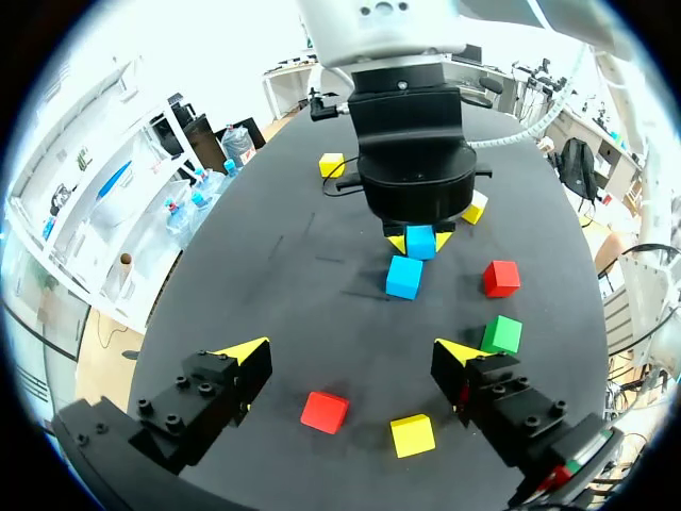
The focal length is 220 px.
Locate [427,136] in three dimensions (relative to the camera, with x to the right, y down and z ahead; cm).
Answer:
(4.5, -7.2, 11.2)

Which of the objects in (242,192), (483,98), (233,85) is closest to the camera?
(242,192)

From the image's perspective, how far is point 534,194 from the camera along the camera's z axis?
28.5cm

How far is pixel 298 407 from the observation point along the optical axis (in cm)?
17.5

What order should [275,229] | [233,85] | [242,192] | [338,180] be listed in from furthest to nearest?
1. [233,85]
2. [242,192]
3. [275,229]
4. [338,180]

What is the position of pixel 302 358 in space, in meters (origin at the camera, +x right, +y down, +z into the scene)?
(-0.047, 0.096, 0.202)

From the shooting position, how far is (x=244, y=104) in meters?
1.91

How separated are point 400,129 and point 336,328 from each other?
182 millimetres

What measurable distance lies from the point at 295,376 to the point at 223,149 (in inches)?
84.22

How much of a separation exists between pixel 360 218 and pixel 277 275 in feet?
0.42

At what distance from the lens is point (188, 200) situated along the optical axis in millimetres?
1030

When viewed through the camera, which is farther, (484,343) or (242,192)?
(242,192)

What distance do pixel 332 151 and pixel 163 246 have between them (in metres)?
1.47

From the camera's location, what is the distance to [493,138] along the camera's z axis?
0.39 metres

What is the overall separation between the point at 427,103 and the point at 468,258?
189 mm

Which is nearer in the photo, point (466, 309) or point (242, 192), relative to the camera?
point (466, 309)

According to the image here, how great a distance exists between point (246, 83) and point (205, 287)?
278.4cm

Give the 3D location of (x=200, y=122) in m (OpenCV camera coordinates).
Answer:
(-1.170, -1.071, 1.207)

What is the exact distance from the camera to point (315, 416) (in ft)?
0.47

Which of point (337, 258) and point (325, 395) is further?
point (337, 258)

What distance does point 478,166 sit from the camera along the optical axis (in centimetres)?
15.2

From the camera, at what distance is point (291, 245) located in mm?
279

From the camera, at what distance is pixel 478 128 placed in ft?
1.38
